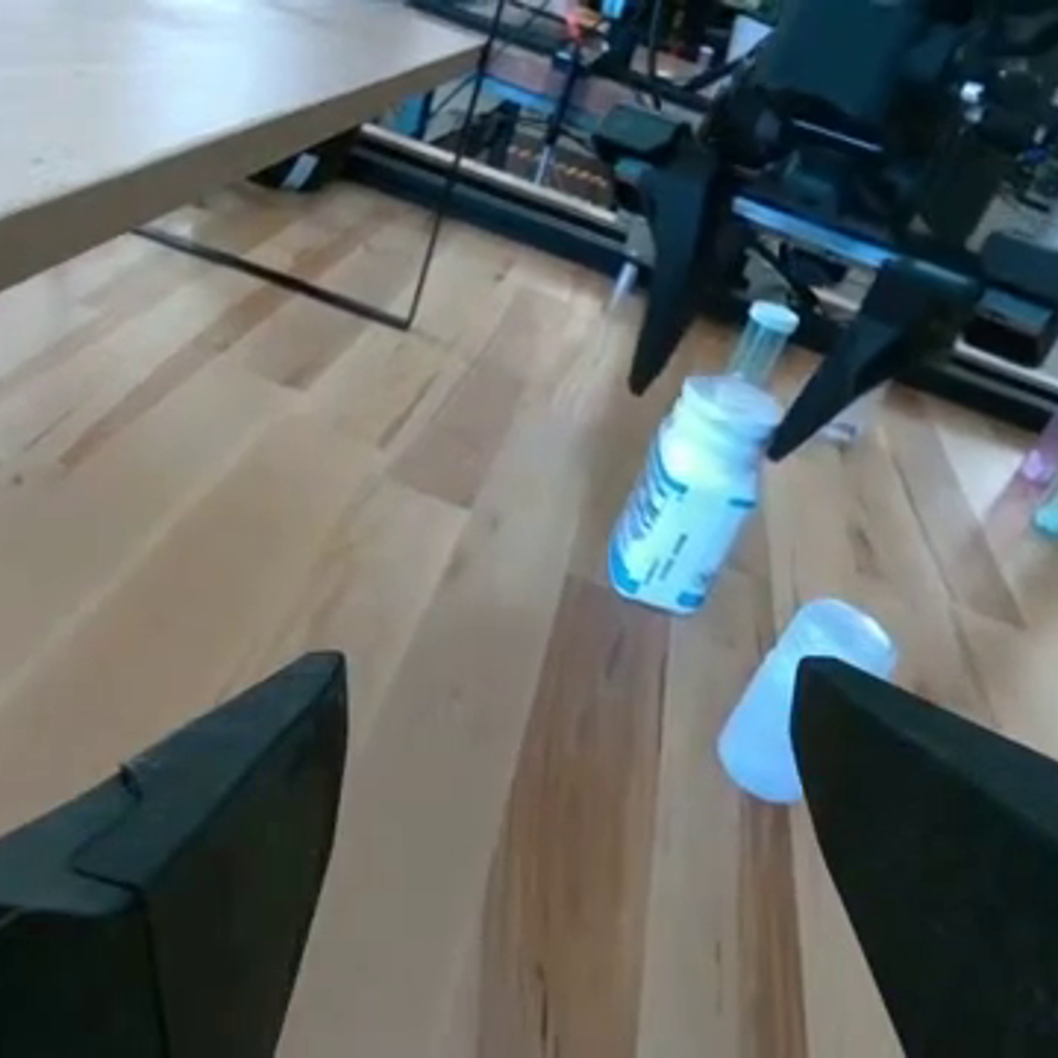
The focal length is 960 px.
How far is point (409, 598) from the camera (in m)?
0.333
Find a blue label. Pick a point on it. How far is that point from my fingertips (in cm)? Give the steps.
Where the fingertips would meet: pixel (592, 704), depth ≈ 11.0 cm
Blue label: pixel (689, 506), depth ≈ 35.1 cm
Ahead = object depth − fingertip depth = 35.1 − 11.0 = 24.1 cm
Right of the fingertips ≈ 5.8 cm
Down from the fingertips ≈ -3.1 cm
Distance = √(ahead² + right² + down²) = √(24.1² + 5.8² + (-3.1)²) = 25.0 cm
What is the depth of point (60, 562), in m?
0.295
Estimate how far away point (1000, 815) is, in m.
0.072
